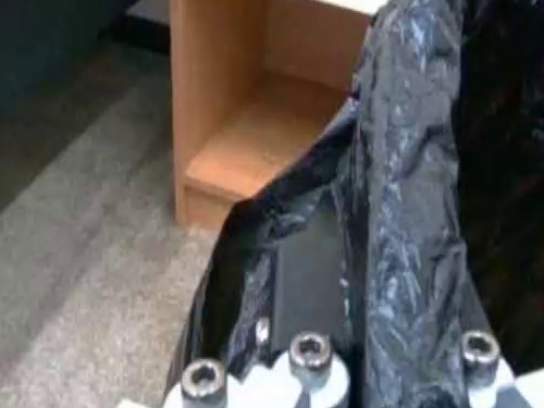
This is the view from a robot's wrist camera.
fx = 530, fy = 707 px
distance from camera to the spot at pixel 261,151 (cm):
78
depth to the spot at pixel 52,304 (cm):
66
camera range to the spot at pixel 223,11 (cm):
74
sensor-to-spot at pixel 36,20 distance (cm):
56
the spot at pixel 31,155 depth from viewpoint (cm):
85
